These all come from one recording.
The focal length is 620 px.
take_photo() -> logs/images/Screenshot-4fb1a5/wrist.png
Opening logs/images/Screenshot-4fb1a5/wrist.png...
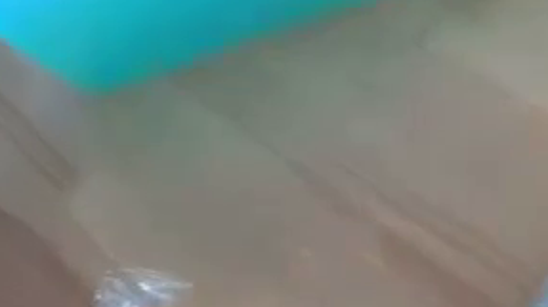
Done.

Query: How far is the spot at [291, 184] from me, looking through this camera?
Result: about 21.9 centimeters
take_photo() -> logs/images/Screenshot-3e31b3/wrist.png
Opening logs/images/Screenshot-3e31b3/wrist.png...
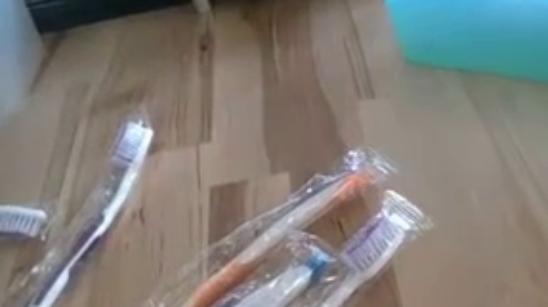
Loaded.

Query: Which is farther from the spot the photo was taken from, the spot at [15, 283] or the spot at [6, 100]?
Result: the spot at [6, 100]
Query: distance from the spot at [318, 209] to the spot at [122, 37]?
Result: about 25.8 centimeters
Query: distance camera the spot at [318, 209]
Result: about 30.9 centimeters
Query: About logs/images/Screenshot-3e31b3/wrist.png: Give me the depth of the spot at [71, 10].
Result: about 52.5 centimeters
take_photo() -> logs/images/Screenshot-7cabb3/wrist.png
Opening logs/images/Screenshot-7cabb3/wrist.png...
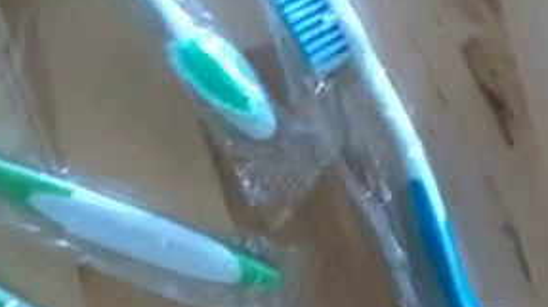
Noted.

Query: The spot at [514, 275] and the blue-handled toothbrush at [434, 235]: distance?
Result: about 2.7 centimeters
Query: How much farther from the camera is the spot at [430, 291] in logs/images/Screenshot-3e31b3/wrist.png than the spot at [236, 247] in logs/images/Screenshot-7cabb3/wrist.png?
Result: 8.4 centimeters
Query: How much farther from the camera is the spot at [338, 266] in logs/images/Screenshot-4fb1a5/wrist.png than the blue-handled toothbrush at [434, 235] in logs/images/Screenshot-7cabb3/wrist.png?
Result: 4.3 centimeters
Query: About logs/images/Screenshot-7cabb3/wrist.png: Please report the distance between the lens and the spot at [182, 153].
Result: about 18.0 centimeters
